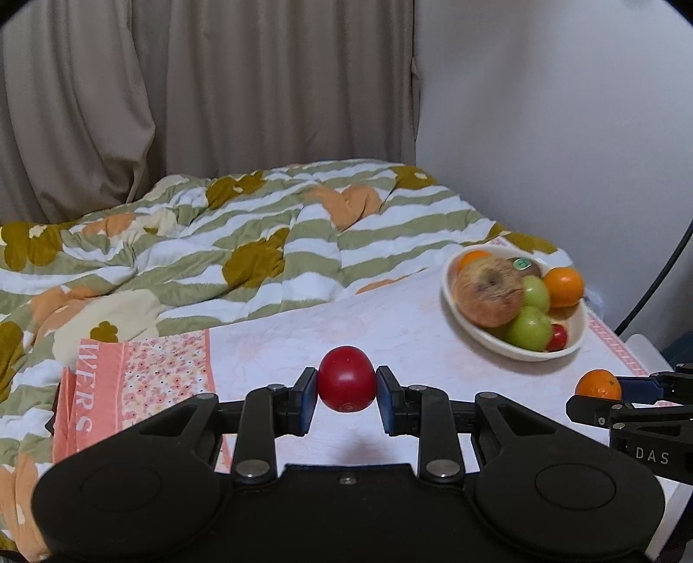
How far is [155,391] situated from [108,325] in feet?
1.303

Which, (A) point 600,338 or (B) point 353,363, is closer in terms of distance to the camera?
(B) point 353,363

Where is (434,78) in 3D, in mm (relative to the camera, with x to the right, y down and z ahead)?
(352, -907, 1046)

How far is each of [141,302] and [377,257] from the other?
1.822ft

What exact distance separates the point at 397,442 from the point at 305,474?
217mm

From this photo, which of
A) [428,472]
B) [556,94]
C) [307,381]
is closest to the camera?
[428,472]

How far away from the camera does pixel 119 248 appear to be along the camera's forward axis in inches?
28.23

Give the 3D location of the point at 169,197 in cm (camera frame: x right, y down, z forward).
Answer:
(-61.3, -36.2, 95.5)

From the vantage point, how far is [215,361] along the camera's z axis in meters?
0.315

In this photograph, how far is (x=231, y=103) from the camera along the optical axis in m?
1.042

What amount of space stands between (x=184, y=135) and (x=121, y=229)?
50.4cm

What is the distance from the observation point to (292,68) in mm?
1020

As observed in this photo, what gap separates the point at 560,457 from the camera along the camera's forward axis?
56 millimetres

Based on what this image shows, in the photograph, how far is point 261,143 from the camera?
4.003 feet

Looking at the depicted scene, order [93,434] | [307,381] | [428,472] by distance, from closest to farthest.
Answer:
1. [428,472]
2. [307,381]
3. [93,434]

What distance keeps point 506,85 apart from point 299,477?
115.0cm

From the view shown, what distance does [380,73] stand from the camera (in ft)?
3.798

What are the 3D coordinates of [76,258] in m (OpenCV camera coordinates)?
(-0.740, -0.119, 0.645)

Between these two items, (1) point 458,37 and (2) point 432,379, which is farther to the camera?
(1) point 458,37

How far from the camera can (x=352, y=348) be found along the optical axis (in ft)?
0.518

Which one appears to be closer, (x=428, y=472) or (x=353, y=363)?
(x=428, y=472)

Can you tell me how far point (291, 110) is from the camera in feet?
3.766

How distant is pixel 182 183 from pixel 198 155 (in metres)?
0.201
